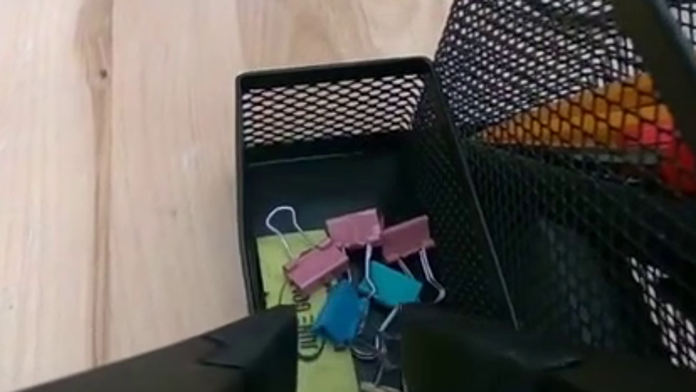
- Depth to the surface at [407, 175], please.
- 17.3 centimeters.
- Work out how far the surface at [152, 280] is from the camera's viewpoint.
- 14.8 centimeters.
- How far into the scene is the surface at [298, 233], counting from the camera?
- 16.0 centimeters.
- Which object has the greater depth, the surface at [32, 219] or the surface at [126, 81]?
- The surface at [126, 81].
- Would you say the surface at [266, 281] sits under 8 centimeters away from the camera?
- No.
- How far into the scene is the surface at [106, 196], counting from the camera?
- 15.9 centimeters.
- What's the straight distance from the surface at [152, 280] over to the surface at [32, 219]?
- 4.2 centimeters.
